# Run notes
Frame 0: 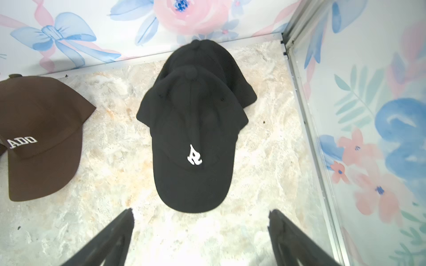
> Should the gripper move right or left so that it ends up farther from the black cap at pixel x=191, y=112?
Right
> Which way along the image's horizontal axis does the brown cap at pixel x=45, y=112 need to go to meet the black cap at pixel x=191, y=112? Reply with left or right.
Right
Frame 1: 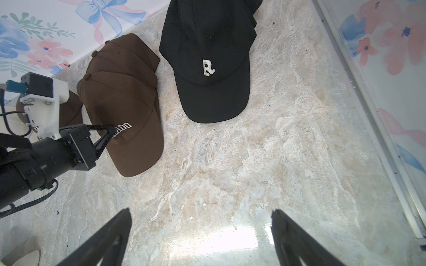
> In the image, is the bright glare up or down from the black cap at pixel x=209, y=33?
Down
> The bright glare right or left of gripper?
Right
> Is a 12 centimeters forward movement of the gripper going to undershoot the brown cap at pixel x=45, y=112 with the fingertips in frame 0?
Yes
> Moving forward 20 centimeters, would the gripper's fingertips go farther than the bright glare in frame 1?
Yes
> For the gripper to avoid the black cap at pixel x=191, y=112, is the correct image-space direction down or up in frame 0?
Down
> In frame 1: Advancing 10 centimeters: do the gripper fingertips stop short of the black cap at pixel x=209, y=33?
Yes
